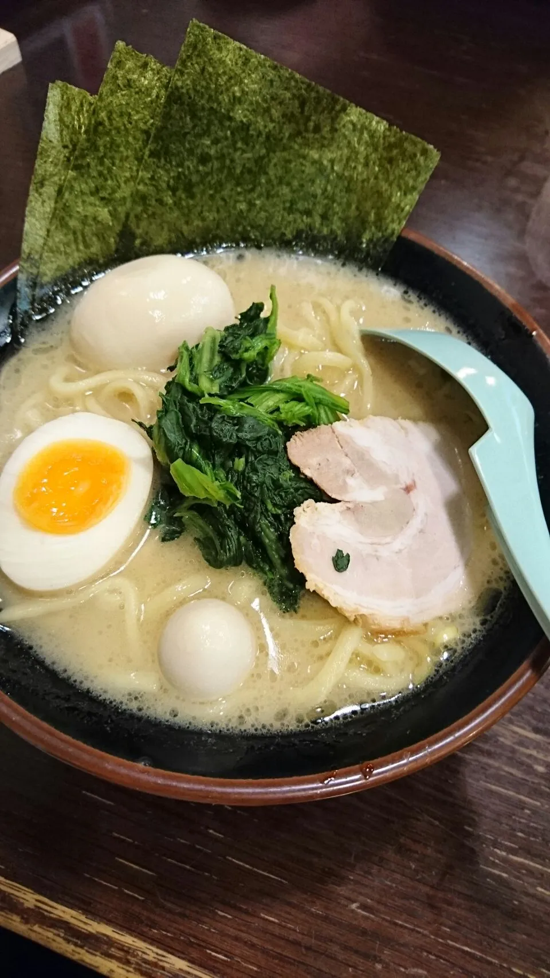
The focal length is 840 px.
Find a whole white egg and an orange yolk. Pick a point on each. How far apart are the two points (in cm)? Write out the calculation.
Whole white egg: pixel (149, 311), depth ≈ 27.4 cm
Orange yolk: pixel (70, 485), depth ≈ 25.0 cm
Gap across the image ≈ 6.0 cm
Depth gap = 27.4 - 25.0 = 2.4 cm
Straight-line distance = √(gap across the image² + depth gap²) = √(6.0² + 2.4²) = 6.5 cm
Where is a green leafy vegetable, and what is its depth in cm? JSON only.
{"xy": [237, 450], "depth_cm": 25.2}
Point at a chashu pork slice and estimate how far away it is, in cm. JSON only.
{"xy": [385, 520], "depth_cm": 26.1}
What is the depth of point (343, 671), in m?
0.240
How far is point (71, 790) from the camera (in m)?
0.233
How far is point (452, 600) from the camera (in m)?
0.254
